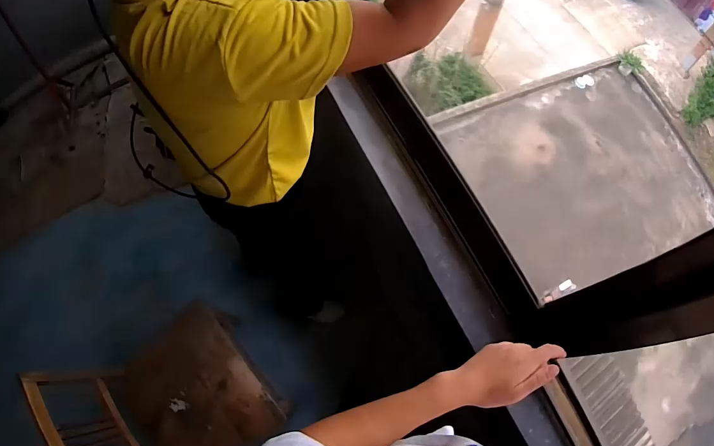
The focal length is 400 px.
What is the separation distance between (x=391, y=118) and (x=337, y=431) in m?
0.699

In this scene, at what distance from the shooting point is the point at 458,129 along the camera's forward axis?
5975 millimetres

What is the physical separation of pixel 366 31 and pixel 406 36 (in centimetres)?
4.6

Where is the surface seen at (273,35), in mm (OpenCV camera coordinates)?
(-91, -194, 373)

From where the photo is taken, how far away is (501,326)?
0.754 meters

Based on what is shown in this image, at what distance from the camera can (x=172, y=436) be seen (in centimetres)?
87.4

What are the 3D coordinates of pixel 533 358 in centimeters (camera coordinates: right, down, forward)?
(20.4, 16.4, 41.2)

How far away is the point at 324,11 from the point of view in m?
0.388

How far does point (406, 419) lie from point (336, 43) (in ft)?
1.386

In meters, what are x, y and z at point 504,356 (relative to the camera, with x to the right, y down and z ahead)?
(0.169, 0.159, 0.420)

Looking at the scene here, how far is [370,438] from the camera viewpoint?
0.390 metres

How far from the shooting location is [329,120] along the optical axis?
43.10 inches

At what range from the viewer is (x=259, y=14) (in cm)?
36.4

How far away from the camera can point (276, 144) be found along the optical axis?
24.85 inches

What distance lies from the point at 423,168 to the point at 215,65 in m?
0.572

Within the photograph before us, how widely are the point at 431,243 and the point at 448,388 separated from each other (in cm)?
44.0

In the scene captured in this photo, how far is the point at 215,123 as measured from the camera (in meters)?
0.482

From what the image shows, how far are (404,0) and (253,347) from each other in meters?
1.379
